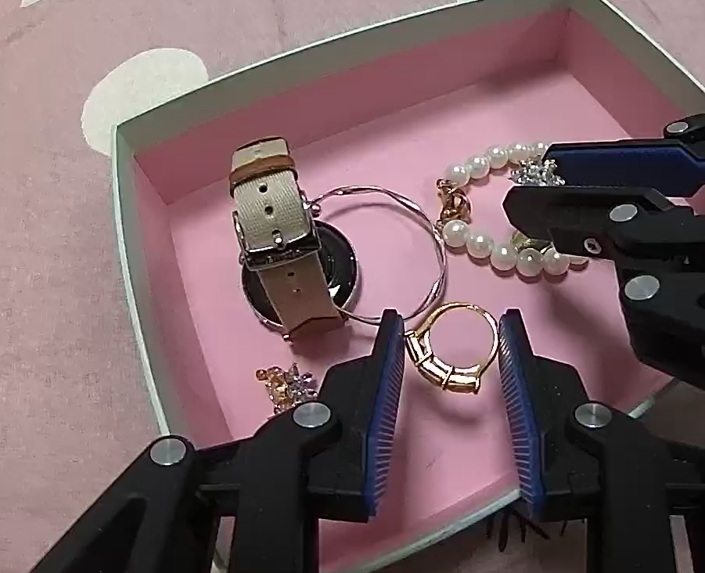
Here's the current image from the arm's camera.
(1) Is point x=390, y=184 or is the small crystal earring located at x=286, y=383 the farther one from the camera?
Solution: That's point x=390, y=184.
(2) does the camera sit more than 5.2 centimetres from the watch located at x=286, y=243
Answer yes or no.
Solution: Yes.
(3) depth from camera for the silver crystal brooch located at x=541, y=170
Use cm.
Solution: 14.7 centimetres or so.
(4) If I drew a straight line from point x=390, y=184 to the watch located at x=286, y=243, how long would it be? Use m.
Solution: Approximately 0.076 metres.
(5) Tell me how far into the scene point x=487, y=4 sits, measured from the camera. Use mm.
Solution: Close to 157 millimetres.
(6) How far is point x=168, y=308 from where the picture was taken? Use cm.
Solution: Roughly 14.1 centimetres from the viewpoint.
